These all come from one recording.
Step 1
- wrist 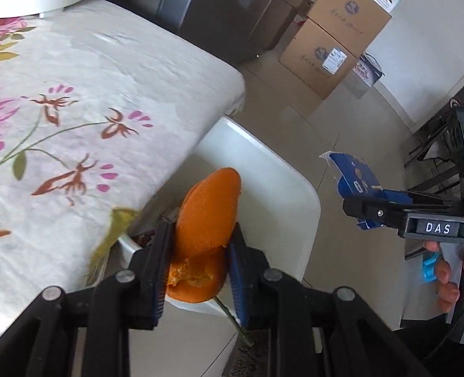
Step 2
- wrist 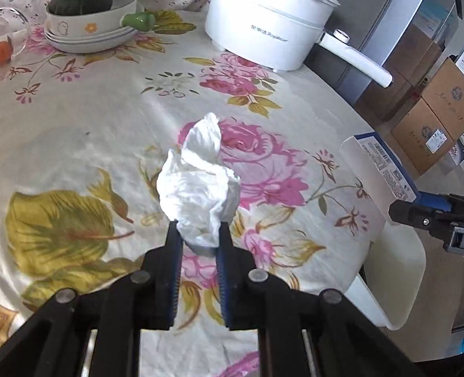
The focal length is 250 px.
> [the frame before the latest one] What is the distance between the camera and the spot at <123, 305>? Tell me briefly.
About 6.4 centimeters from the camera.
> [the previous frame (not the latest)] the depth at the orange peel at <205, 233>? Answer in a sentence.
That's 10.1 centimeters.
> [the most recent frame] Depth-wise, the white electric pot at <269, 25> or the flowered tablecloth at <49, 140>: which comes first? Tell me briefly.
The flowered tablecloth, I think.
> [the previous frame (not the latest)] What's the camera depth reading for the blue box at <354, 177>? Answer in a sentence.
The camera is 22.2 centimeters from the blue box at <354, 177>.
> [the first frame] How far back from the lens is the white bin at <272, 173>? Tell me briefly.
About 36.0 centimeters from the camera.
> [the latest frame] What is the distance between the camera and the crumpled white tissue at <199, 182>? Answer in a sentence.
The depth is 12.1 centimeters.
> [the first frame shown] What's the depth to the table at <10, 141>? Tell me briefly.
13.4 centimeters or so.
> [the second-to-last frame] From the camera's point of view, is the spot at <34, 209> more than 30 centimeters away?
no
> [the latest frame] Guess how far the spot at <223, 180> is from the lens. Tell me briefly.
Maybe 12.2 centimeters.
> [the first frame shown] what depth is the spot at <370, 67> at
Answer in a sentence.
I'd say 176.5 centimeters.
